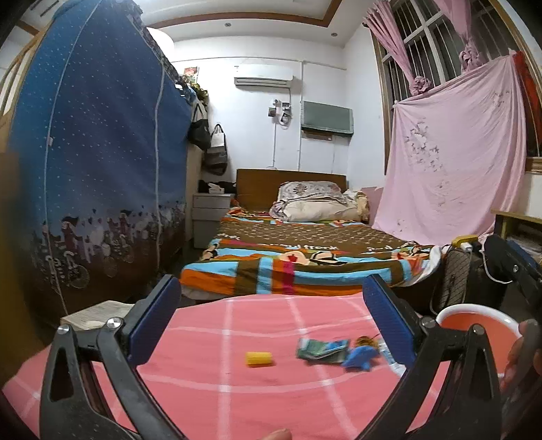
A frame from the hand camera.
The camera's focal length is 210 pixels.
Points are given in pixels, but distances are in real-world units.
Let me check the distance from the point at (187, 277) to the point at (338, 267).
Approx. 0.525m
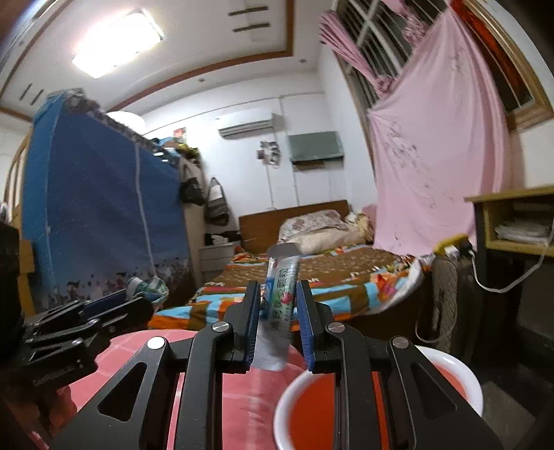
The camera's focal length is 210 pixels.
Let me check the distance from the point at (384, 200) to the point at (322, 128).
Approx. 1.638m
